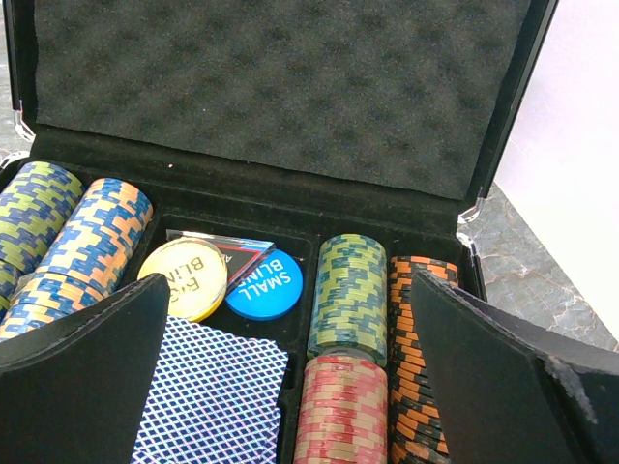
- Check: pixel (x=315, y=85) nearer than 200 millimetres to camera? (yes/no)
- No
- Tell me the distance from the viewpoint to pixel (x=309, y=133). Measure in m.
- 0.259 metres
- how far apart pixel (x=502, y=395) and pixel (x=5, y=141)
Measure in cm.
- 36.3 centimetres
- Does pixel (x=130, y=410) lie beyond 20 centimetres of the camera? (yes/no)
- No
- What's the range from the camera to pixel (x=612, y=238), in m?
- 0.314 metres
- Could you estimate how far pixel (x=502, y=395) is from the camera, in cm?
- 8.7 centimetres
